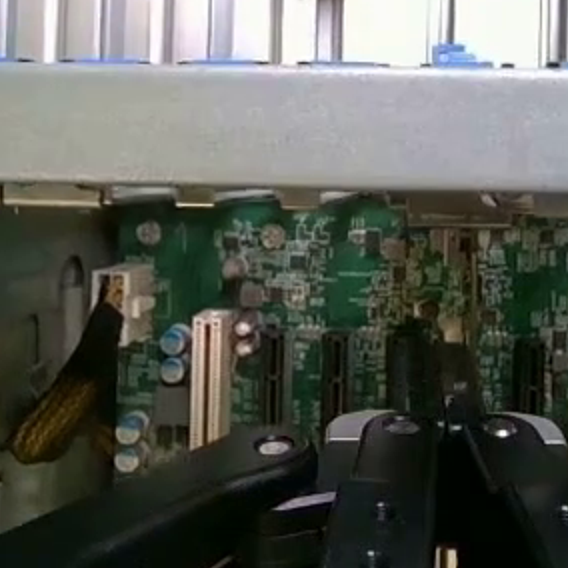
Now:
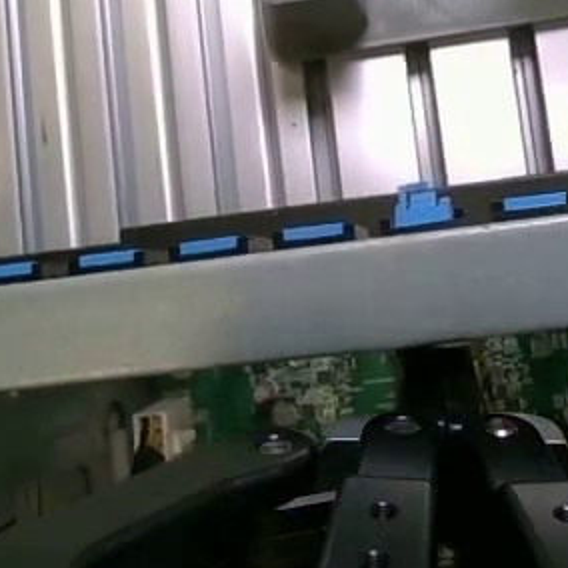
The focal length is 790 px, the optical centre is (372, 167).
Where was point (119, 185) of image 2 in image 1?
[104, 33]
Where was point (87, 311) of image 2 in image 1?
[84, 103]
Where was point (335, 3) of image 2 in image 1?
out of view
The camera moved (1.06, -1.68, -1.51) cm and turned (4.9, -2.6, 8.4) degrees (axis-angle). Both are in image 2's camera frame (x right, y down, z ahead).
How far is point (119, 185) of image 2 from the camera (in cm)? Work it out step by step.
Same point in image 1: (104, 33)
Lens distortion: small
Corrected for the turn = (104, 33) rotated by (-4.9, 2.6, -8.4) degrees = (134, 140)
Disparity in y = 140 − 185 = -45 px
Pixels from centre = 140 − 167 = -27 px
Depth = (focal length × move down − pixels from centre × move ahead) / disparity = (790 × (-1.68) − (-27) × (-1.51)) / (-45) = (-1327.2 − 40.77) / (-45) = -1367.97 / (-45) = 30.4 cm
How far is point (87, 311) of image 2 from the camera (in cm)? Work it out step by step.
Same point in image 1: (84, 103)
Lens distortion: small
Corrected for the turn = (84, 103) rotated by (-4.9, 2.6, -8.4) degrees = (123, 210)
Disparity in y = 210 − 311 = -101 px
Pixels from centre = 210 − 167 = 43 px
Depth = (focal length × move down − pixels from centre × move ahead) / disparity = (790 × (-1.68) − 43 × (-1.51)) / (-101) = (-1327.2 − (-64.93)) / (-101) = -1262.27 / (-101) = 12.5 cm
